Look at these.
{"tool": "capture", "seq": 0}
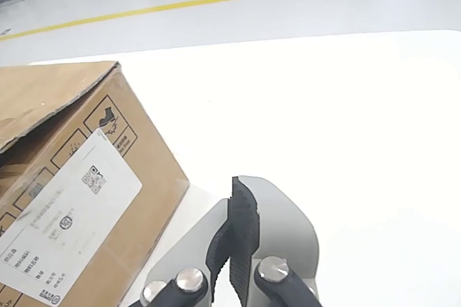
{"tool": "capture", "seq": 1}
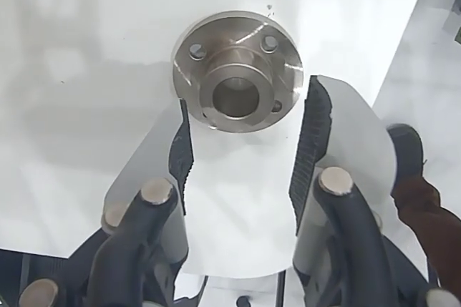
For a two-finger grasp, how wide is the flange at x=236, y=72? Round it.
Around 6 cm
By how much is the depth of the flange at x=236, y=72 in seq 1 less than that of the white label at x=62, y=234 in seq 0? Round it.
9 cm
